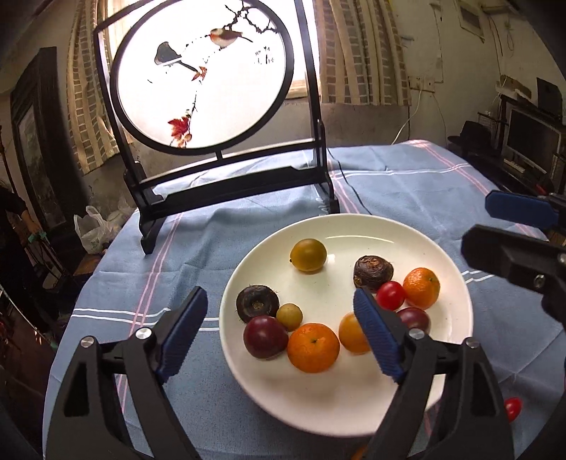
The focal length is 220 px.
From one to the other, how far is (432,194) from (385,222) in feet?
0.638

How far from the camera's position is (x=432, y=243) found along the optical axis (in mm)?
213

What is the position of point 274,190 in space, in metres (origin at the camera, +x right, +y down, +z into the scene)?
(-0.010, -0.075, 0.379)

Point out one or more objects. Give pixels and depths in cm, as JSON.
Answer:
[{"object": "blue striped tablecloth", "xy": [406, 184], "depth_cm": 38.8}, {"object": "red cherry tomato", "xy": [390, 295], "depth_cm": 18.1}, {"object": "white plate", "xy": [353, 230], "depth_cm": 27.5}, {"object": "small green fruit", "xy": [289, 316], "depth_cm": 18.7}, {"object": "black-framed round bird screen", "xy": [201, 74], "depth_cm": 25.0}]

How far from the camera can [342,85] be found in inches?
28.01

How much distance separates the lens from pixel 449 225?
0.906ft

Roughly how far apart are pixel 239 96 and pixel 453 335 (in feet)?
1.342

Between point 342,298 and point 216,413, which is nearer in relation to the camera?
point 216,413

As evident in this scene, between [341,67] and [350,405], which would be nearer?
[350,405]

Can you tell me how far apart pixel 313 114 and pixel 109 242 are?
43.19 inches

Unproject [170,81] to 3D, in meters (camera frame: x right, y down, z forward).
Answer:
(-0.167, -0.231, 0.242)

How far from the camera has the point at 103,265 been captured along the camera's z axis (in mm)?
311

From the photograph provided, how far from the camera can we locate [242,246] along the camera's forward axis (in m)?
0.320

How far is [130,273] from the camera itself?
297mm

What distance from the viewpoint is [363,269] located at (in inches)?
8.38

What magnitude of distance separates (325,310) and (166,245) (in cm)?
28.4

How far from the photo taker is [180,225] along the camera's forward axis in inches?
15.03

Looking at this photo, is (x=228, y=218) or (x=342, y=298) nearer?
(x=342, y=298)
